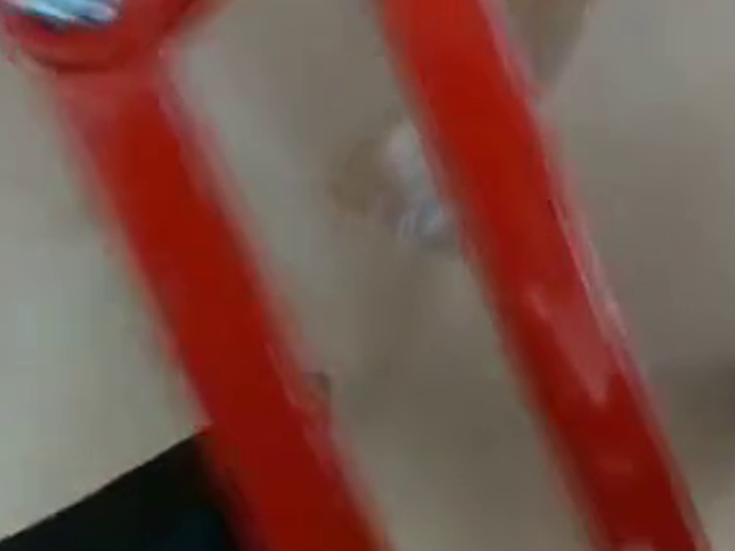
Seen from the camera, the surface at <83, 213> lies at a depth of 12 cm.
Measured from the camera, the surface at <572, 180> is 11 cm away.
The surface at <359, 206> lies at roughly 12 cm from the camera.
The z-distance from the camera to the surface at <503, 439> is 11 cm.
The distance from the surface at <83, 213> to the surface at <531, 429> is 7 cm.
Looking through the camera, the surface at <446, 313> is about 11 cm away.
